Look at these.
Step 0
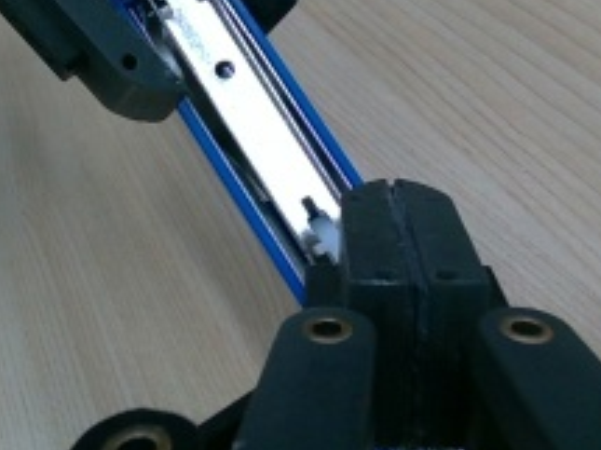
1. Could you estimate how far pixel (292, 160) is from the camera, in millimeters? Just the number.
129
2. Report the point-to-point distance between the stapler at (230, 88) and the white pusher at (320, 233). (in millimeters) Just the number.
40
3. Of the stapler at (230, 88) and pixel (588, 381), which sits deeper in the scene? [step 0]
stapler at (230, 88)
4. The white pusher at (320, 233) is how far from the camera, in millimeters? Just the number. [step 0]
111
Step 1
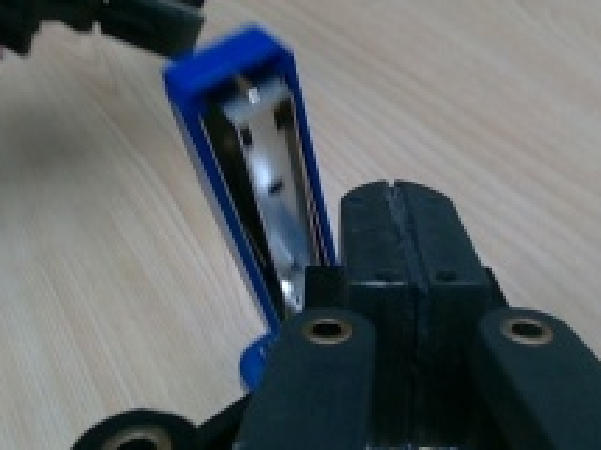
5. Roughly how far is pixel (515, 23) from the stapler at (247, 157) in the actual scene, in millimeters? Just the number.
282
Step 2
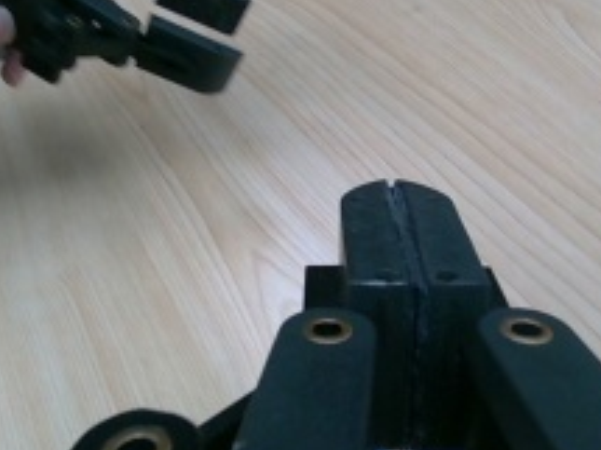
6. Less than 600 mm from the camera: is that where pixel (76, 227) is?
yes
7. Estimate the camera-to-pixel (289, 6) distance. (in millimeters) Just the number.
393
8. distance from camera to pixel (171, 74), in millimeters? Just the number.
253
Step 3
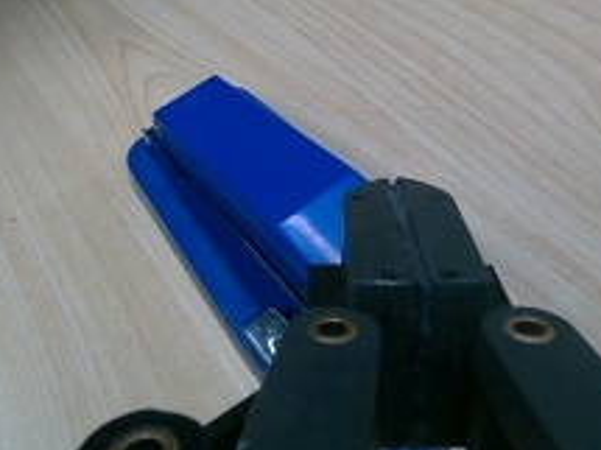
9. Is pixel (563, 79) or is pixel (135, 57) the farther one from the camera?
pixel (135, 57)
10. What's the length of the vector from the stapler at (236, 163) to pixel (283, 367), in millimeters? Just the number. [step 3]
110
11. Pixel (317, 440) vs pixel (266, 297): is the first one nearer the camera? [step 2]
yes
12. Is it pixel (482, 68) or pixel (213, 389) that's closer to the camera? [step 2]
pixel (213, 389)
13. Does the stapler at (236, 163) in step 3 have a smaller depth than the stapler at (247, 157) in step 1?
no
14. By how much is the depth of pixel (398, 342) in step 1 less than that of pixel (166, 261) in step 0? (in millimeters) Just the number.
115
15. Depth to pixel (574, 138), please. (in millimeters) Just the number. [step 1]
273
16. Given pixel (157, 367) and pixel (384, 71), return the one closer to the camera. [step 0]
pixel (157, 367)
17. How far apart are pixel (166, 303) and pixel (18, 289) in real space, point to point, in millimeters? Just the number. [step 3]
50
